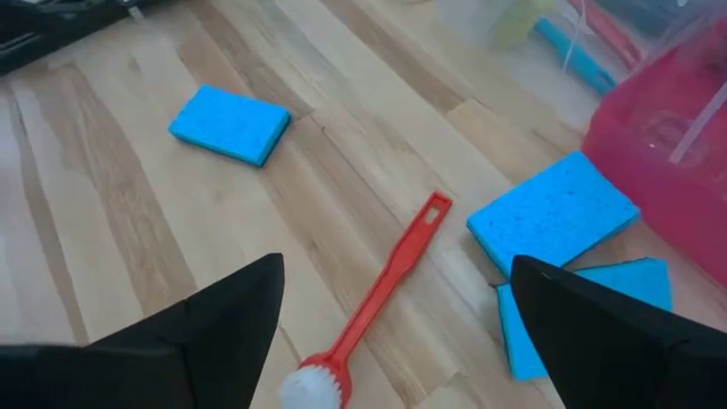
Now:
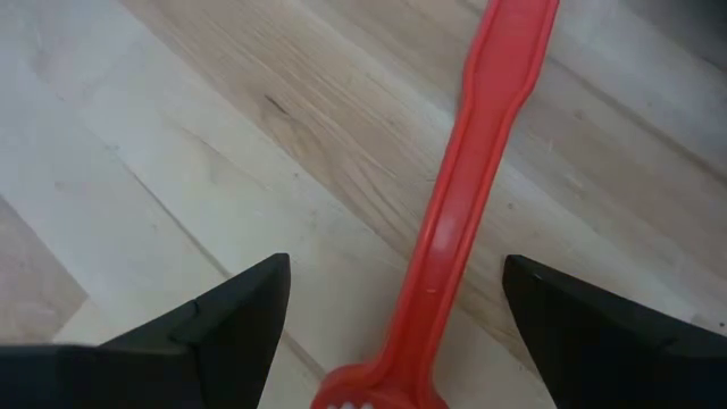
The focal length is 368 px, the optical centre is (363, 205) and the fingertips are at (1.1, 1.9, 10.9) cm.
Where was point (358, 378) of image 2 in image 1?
[318, 356]
